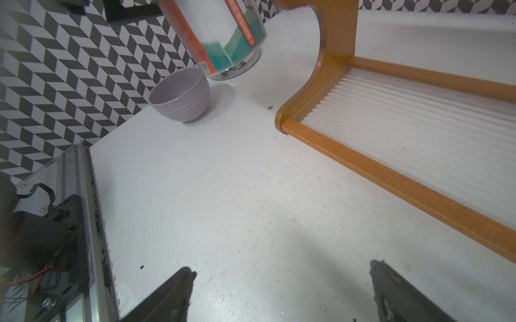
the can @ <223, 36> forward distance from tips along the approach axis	15.0 cm.
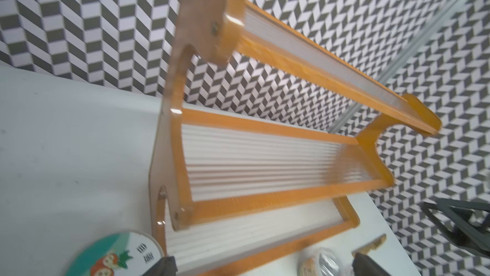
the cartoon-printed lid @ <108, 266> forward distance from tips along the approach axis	5.2 cm.
